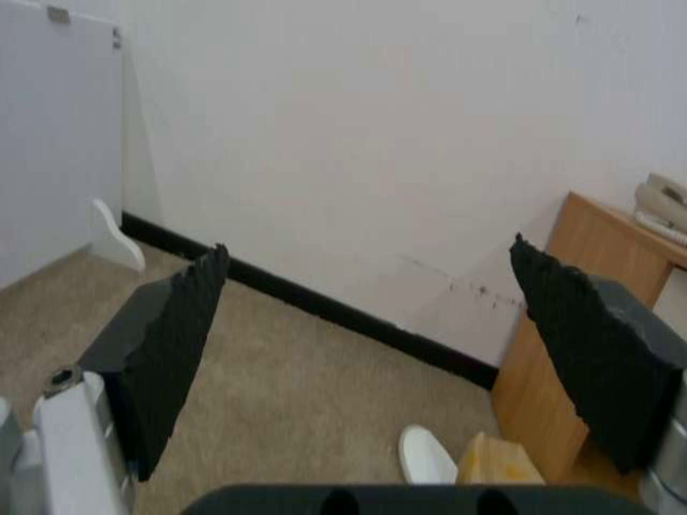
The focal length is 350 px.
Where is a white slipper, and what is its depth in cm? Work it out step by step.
Position in the image: (428, 463)
Endpoints: (399, 454), (448, 454)
Span in the image = 448 - 399 = 49 px
True span: about 9.5 cm
Distance = focal length * true span / span in the image = 350 * 9.5 / 49 = 67.9 cm
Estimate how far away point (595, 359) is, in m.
0.09
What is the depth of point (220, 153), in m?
0.88
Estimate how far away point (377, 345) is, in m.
0.93
